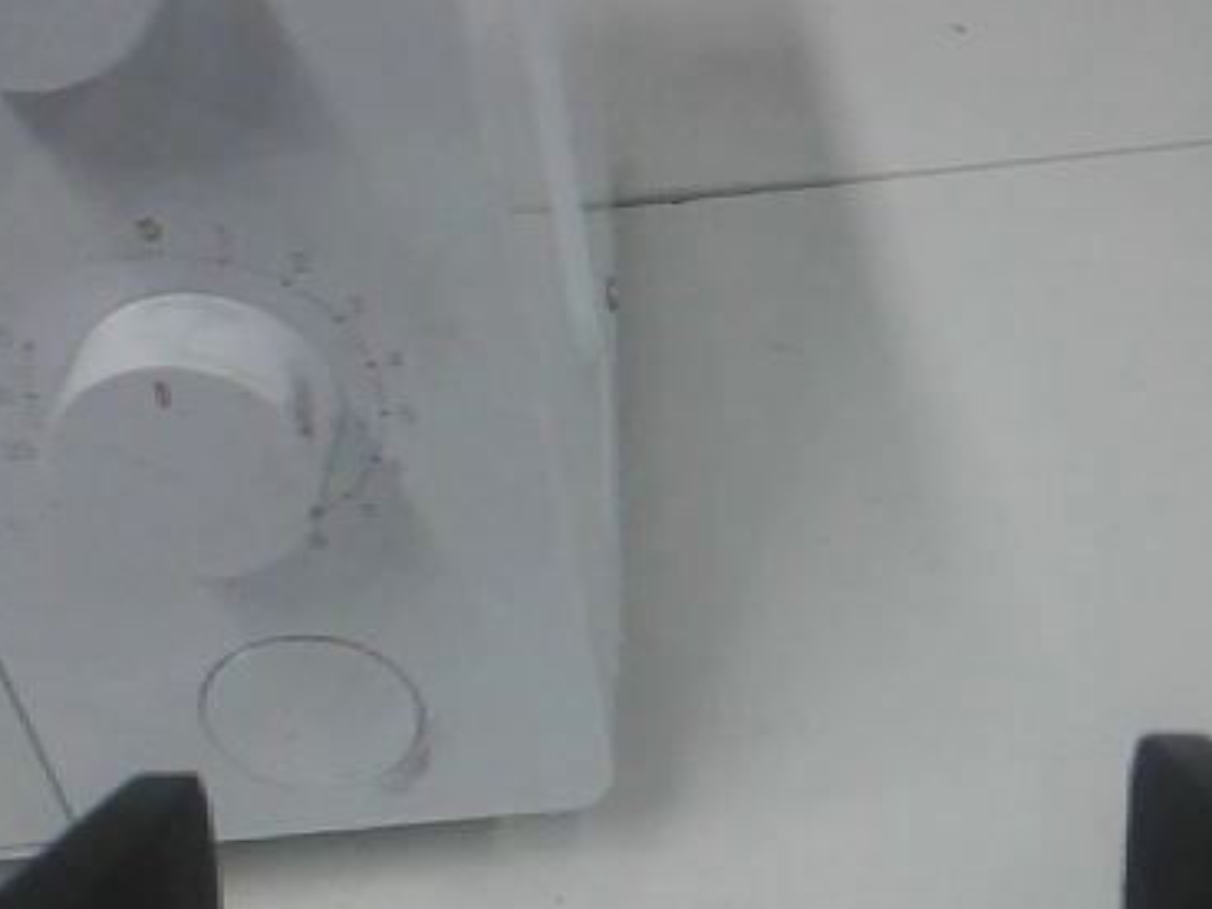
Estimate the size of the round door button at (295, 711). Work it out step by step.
Real span ≈ 3.5 cm
Endpoints: (202, 711), (423, 711)
Apparent span = 423 - 202 = 221 px
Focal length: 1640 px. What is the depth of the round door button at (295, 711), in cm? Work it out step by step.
Depth = focal length · real span / apparent span = 1640 · 3.5 / 221 = 26.0 cm
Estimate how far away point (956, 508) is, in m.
0.37
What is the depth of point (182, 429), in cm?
21.5
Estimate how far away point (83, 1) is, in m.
0.18
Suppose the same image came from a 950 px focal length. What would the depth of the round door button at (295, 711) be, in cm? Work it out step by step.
Depth = focal length · real span / apparent span = 950 · 3.5 / 221 = 15.0 cm
